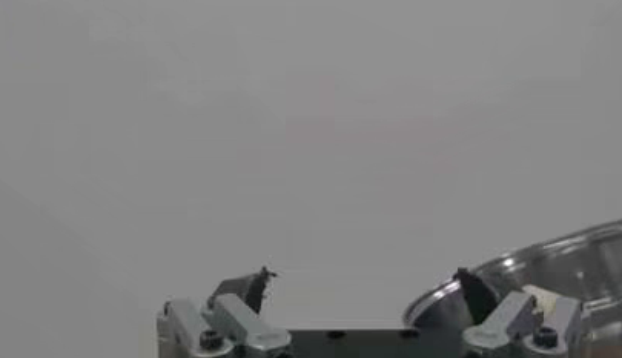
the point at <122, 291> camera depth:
0.689 m
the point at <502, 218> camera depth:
0.721 m
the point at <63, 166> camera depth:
0.687 m
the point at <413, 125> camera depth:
0.717 m
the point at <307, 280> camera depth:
0.705 m
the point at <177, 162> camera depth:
0.699 m
